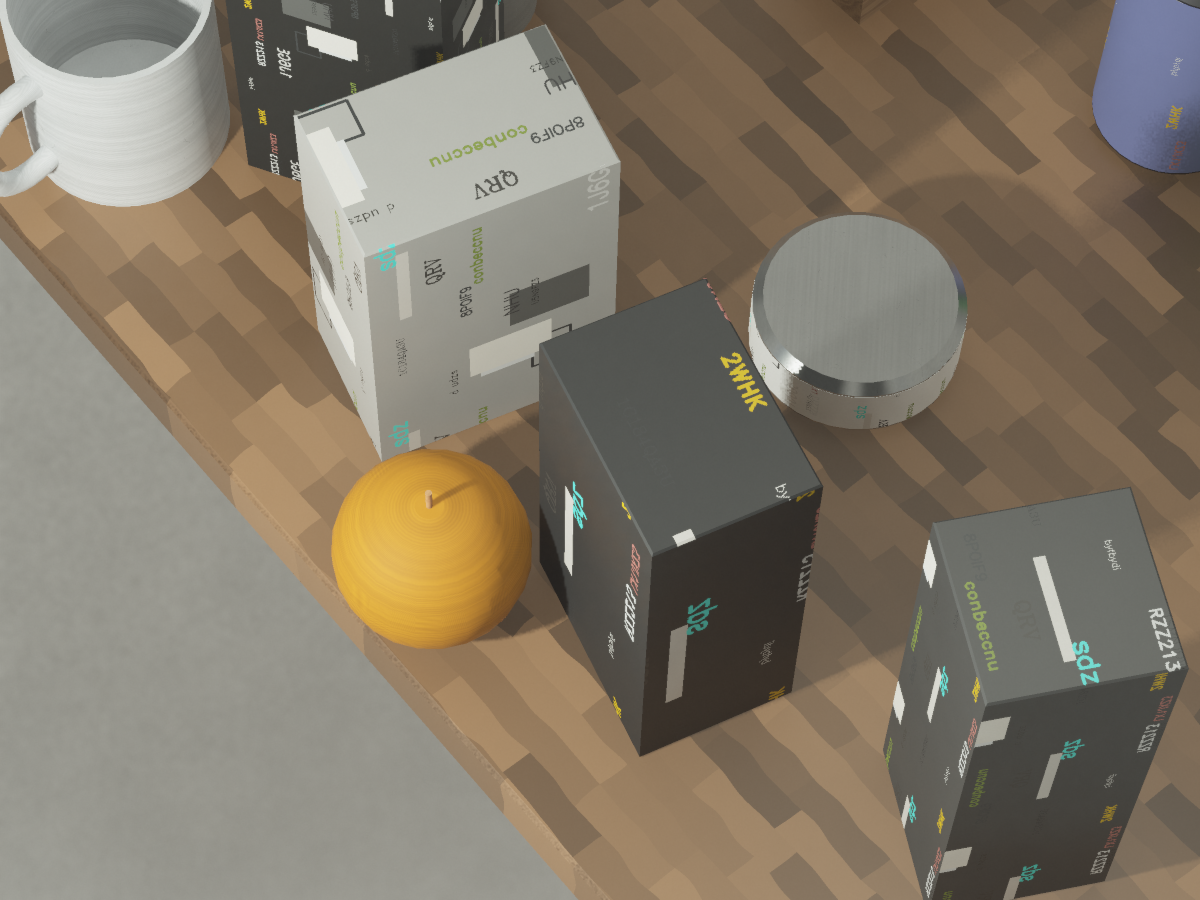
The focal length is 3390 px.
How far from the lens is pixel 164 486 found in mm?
2223

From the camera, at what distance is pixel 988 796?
1.153m

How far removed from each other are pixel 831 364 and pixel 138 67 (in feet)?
1.068

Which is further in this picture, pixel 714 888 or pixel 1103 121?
pixel 1103 121

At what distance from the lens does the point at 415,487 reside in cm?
125.2

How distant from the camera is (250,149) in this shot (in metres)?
1.388

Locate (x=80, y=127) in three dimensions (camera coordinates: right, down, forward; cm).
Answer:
(-20.6, -12.8, 134.2)

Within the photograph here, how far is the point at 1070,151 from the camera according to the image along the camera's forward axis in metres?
1.410

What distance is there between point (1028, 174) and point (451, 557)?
321 millimetres

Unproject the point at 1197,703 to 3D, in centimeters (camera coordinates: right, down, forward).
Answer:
(22.7, 9.6, 129.0)

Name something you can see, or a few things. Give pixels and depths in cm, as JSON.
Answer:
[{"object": "can", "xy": [857, 320], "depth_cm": 132.8}]

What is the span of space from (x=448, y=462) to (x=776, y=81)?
0.860 ft

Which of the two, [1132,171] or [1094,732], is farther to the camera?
[1132,171]

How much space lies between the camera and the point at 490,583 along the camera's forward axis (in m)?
1.251

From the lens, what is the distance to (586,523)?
1.206 metres

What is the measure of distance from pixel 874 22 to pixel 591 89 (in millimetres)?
125

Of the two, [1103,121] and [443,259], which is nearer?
[443,259]

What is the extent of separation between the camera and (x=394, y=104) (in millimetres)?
1231
